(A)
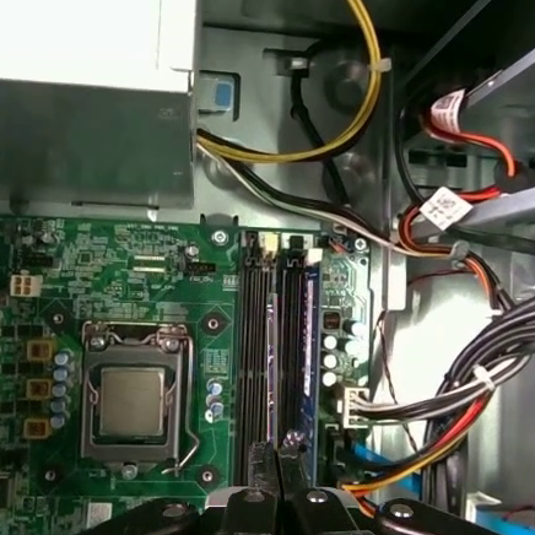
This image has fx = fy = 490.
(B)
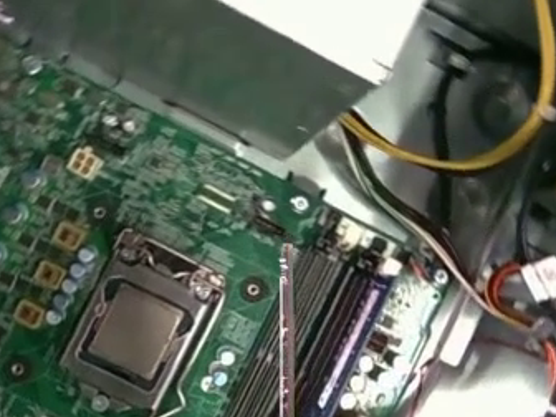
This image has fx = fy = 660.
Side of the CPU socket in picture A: left.
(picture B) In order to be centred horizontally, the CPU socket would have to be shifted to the right.
